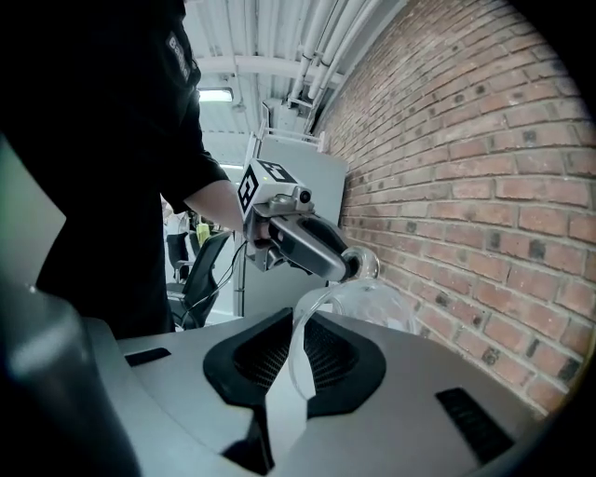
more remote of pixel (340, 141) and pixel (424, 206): pixel (340, 141)
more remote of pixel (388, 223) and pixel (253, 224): pixel (388, 223)
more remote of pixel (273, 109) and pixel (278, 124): pixel (278, 124)
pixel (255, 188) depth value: 0.159 metres
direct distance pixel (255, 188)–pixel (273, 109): 2.224 metres
